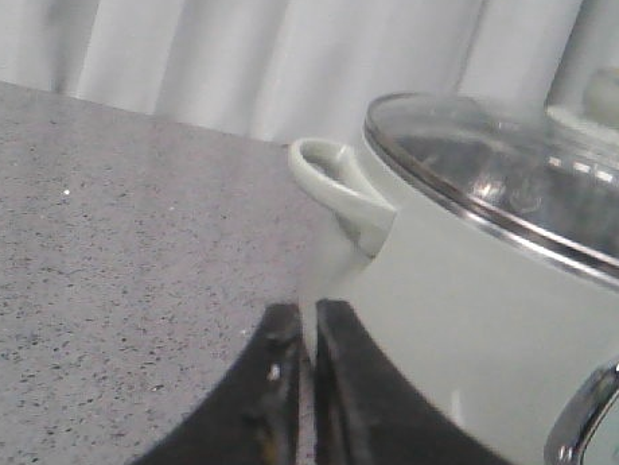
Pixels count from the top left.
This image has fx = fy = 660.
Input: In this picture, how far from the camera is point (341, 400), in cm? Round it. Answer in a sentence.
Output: Looking through the camera, point (341, 400) is about 9 cm away.
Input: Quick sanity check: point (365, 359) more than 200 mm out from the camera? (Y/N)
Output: N
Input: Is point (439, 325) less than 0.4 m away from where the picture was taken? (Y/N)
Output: Y
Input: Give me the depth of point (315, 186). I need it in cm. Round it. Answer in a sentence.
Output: Looking through the camera, point (315, 186) is about 28 cm away.
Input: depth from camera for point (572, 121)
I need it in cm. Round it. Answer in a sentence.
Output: The distance from the camera to point (572, 121) is 31 cm.
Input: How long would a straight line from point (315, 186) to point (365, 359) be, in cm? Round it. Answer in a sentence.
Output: Measured in 3D, the distance from point (315, 186) to point (365, 359) is 20 cm.
